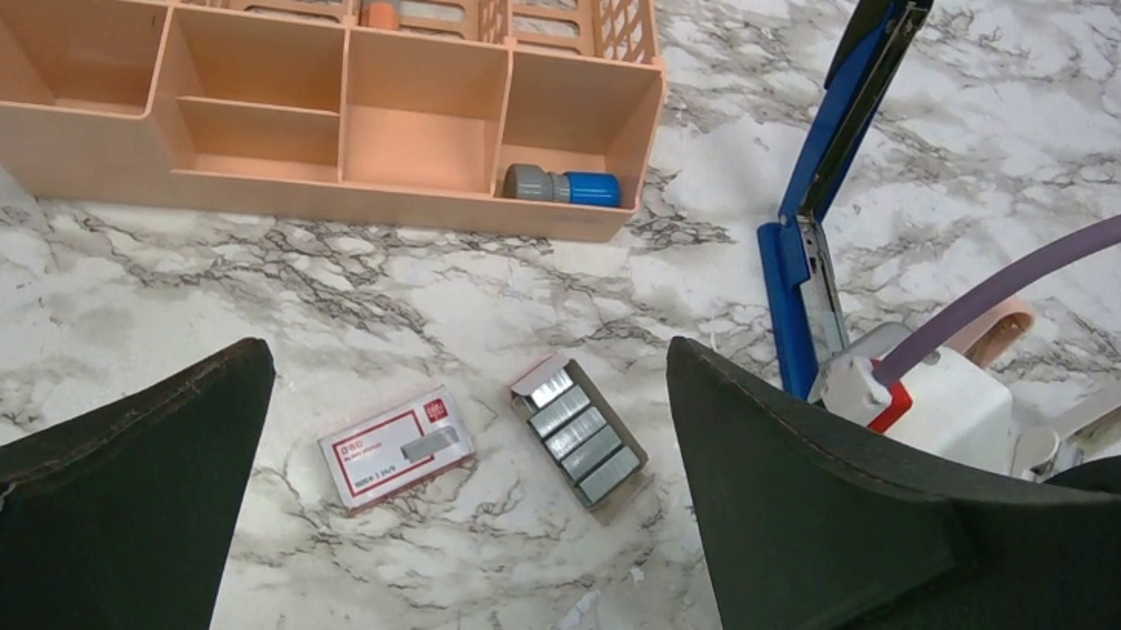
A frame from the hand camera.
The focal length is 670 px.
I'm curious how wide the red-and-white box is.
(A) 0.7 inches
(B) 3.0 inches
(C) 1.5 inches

C

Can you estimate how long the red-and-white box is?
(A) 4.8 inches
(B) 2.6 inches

B

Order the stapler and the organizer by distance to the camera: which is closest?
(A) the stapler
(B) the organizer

B

